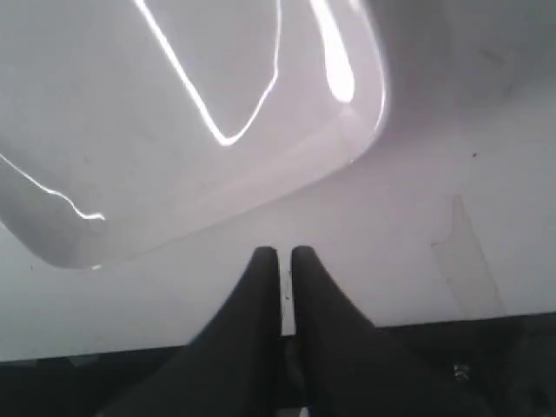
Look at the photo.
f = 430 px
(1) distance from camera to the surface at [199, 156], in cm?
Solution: Approx. 22.7 cm.
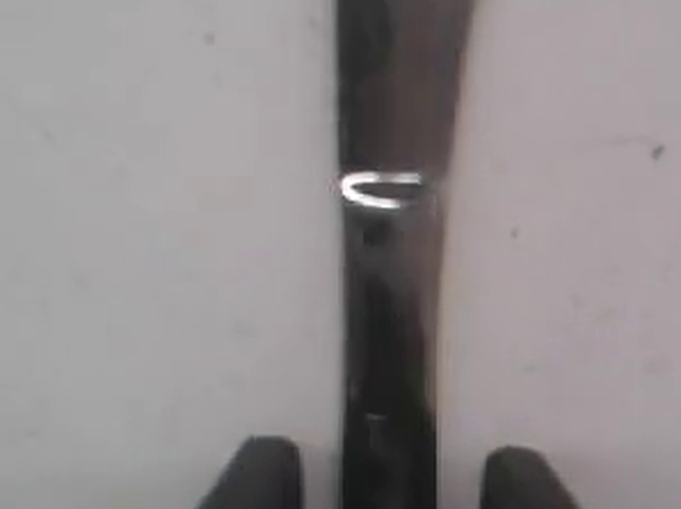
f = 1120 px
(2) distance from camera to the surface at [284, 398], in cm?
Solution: Approx. 12.8 cm.
